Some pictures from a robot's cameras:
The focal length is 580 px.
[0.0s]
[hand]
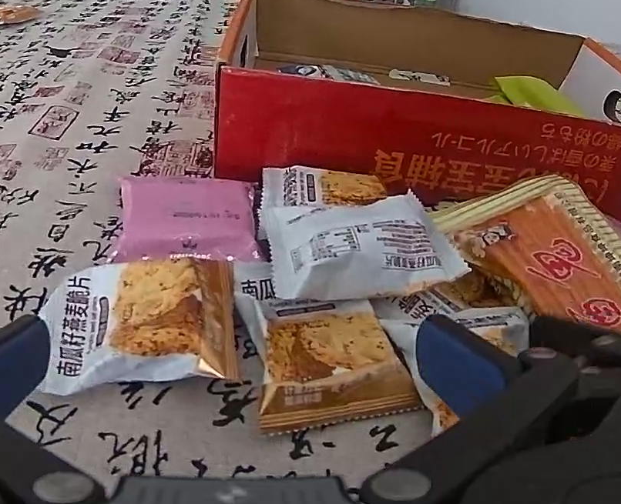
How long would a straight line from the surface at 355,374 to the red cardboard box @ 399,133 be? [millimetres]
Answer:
~144 mm
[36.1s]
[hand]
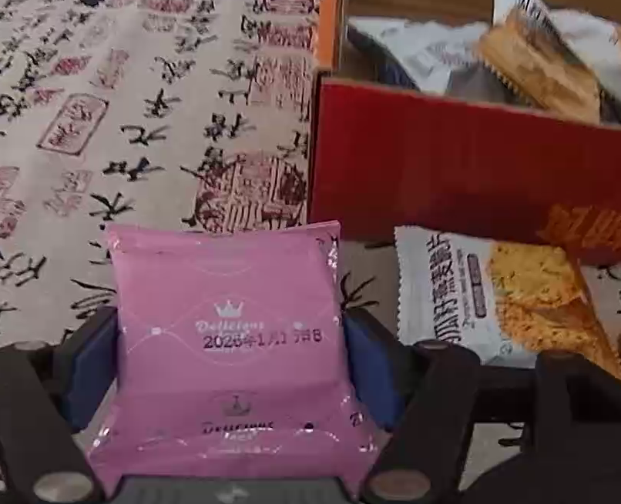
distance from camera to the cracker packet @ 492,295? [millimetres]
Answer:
~173 mm
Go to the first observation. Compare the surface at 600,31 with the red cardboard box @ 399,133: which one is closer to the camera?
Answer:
the red cardboard box @ 399,133
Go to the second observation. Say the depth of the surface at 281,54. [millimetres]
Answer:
~306 mm
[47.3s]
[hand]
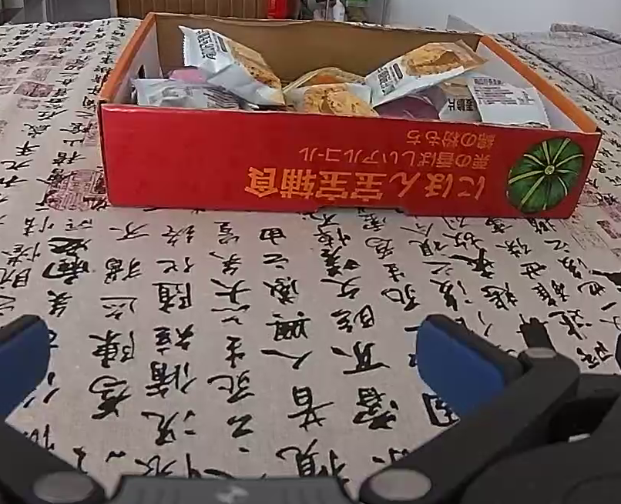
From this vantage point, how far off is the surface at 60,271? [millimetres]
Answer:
~284 mm
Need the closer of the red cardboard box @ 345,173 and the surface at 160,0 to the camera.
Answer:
the red cardboard box @ 345,173
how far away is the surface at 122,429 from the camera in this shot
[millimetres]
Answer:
~215 mm
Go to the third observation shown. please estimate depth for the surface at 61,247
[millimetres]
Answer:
~302 mm
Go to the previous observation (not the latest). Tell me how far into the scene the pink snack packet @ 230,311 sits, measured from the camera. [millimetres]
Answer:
~132 mm
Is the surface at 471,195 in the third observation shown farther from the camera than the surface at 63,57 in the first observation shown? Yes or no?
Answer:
no
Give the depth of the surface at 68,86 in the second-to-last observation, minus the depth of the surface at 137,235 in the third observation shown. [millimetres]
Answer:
-48 mm
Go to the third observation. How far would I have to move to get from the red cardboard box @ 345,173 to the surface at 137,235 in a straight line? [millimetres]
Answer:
~127 mm
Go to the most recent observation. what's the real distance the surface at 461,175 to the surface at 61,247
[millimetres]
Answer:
~242 mm
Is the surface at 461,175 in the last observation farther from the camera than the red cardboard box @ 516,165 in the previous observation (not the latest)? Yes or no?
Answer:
yes
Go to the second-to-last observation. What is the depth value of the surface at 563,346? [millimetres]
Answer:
~165 mm
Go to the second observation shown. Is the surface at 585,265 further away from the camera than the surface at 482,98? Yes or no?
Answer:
yes
